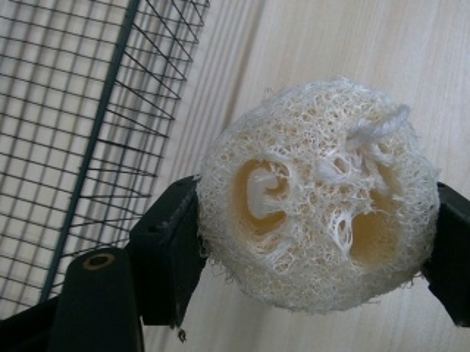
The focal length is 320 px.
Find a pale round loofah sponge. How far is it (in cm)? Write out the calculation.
Location: (317, 188)
Endpoints: (208, 252), (421, 151)
Apparent size = sqrt((421 - 208)^2 + (252 - 151)^2) = 236 px
Actual size: about 6.1 cm
Depth = focal length * actual size / apparent size = 320 * 6.1 / 236 = 8.3 cm
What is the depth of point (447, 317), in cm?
19.5
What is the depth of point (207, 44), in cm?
21.2
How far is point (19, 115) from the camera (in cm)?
21.7
